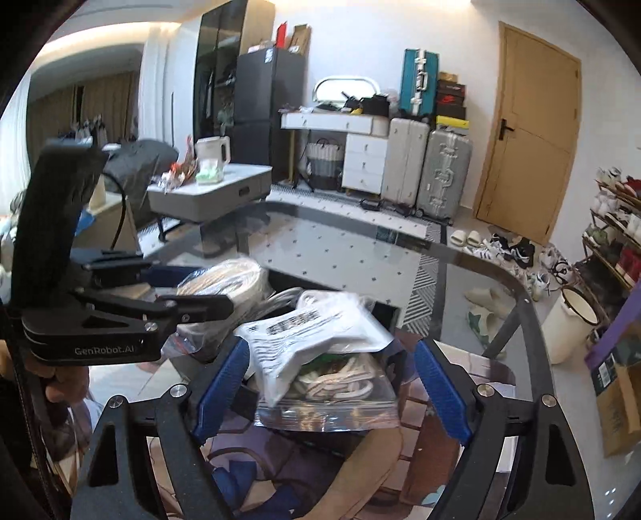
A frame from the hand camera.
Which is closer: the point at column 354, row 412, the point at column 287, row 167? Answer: The point at column 354, row 412 is the nearer one.
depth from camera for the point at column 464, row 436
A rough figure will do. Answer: 2 inches, roughly.
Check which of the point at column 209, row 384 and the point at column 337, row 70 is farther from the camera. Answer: That's the point at column 337, row 70.
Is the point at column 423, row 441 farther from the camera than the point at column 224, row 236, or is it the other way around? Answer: That's the point at column 224, row 236.
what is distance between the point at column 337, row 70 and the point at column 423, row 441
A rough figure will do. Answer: About 107 inches.
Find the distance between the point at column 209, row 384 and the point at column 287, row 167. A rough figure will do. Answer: ~102 inches
